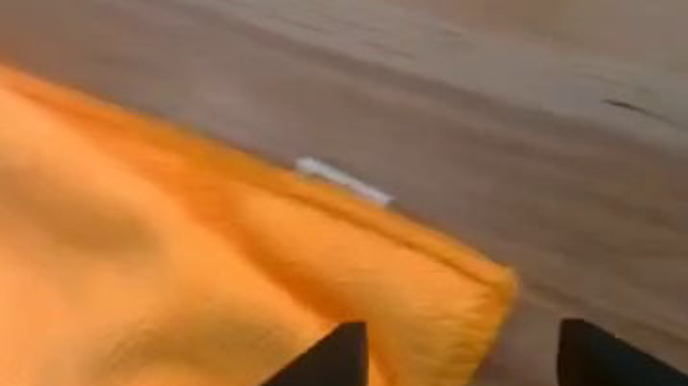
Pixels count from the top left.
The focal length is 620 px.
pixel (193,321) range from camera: 15 centimetres
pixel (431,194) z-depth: 13 centimetres
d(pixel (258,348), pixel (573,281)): 7 centimetres
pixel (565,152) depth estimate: 12 centimetres
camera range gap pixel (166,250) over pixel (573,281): 3 centimetres
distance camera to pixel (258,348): 14 centimetres
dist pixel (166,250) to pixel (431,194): 6 centimetres
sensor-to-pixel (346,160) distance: 14 centimetres
